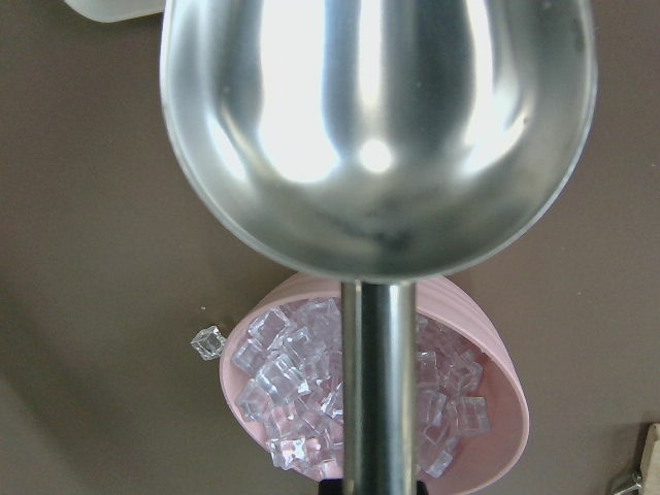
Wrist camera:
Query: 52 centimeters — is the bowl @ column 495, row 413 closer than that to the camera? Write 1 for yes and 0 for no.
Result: 1
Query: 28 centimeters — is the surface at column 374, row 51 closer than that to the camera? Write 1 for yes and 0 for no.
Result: 1
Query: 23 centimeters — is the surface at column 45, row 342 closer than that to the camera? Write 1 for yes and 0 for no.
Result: 0
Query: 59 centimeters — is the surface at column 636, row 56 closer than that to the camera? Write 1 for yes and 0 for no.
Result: 1
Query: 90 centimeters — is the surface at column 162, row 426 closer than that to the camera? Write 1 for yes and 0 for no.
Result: 1
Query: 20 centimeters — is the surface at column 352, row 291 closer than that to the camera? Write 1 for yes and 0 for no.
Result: 1
